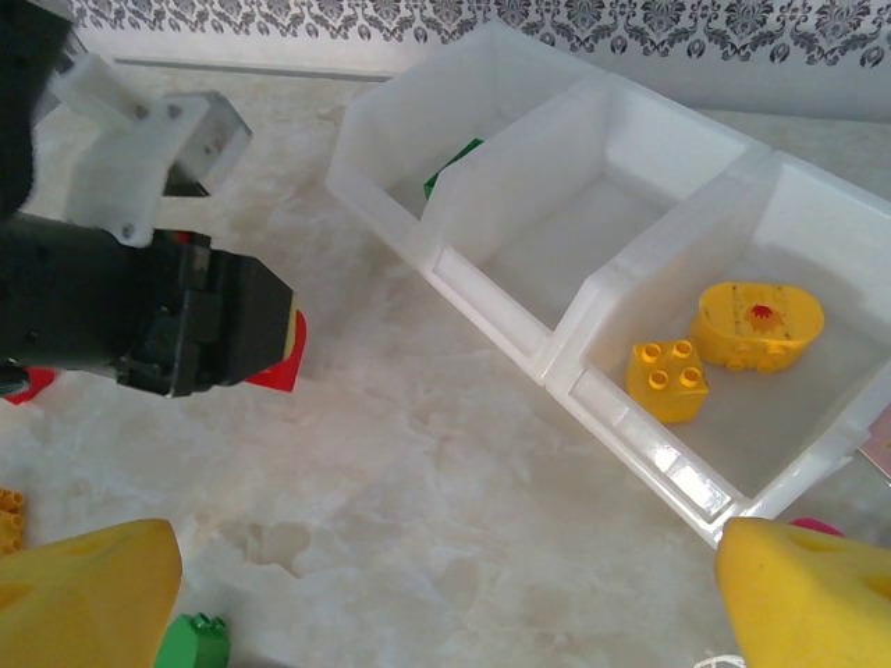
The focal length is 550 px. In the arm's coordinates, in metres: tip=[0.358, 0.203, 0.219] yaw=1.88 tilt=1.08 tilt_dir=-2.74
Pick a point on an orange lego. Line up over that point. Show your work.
Orange lego: pixel (749, 326)
Going straight down, the gripper lands at: (523, 660)
Error right in the image: about 0.139 m
Error up in the image: about 0.152 m
Image right, in the arm's axes = (cos(yaw), sin(yaw)) = (cos(1.88), sin(1.88)) = (-0.304, 0.953)
Image up, in the arm's axes = (-sin(yaw), cos(yaw)) = (-0.953, -0.304)
Move = error right * image right + error up * image up = 0.139 * (-0.304, 0.953) + 0.152 * (-0.953, -0.304) = (-0.187, 0.086) m
New position = tip + move = (0.358, 0.203) + (-0.187, 0.086) = (0.171, 0.289) m
Length of the move = sqrt((-0.187)^2 + 0.086^2) = 0.206 m
Lined up to begin with (within 0.02 m)? 0.206 >= 0.02, so no
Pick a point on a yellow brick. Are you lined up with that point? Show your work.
Yellow brick: pixel (663, 376)
Going straight down, the gripper lands at: (523, 660)
Error right in the image: about 0.085 m
Error up in the image: about 0.121 m
Image right, in the arm's axes = (cos(yaw), sin(yaw)) = (cos(1.88), sin(1.88)) = (-0.304, 0.953)
Image up, in the arm's axes = (-sin(yaw), cos(yaw)) = (-0.953, -0.304)
Move = error right * image right + error up * image up = 0.085 * (-0.304, 0.953) + 0.121 * (-0.953, -0.304) = (-0.141, 0.044) m
New position = tip + move = (0.358, 0.203) + (-0.141, 0.044) = (0.217, 0.247) m
Length of the move = sqrt((-0.141)^2 + 0.044^2) = 0.148 m
Lined up (within 0.02 m)? 0.148 >= 0.02, so no
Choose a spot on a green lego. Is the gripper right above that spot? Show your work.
Green lego: pixel (196, 640)
Going straight down, the gripper lands at: (523, 660)
Error right in the image: about -0.153 m
Error up in the image: about 0.008 m
Image right, in the arm's axes = (cos(yaw), sin(yaw)) = (cos(1.88), sin(1.88)) = (-0.304, 0.953)
Image up, in the arm's axes = (-sin(yaw), cos(yaw)) = (-0.953, -0.304)
Move = error right * image right + error up * image up = -0.153 * (-0.304, 0.953) + 0.008 * (-0.953, -0.304) = (0.039, -0.148) m
New position = tip + move = (0.358, 0.203) + (0.039, -0.148) = (0.397, 0.055) m
Length of the move = sqrt(0.039^2 + (-0.148)^2) = 0.153 m
Lined up (within 0.02 m)? 0.153 >= 0.02, so no
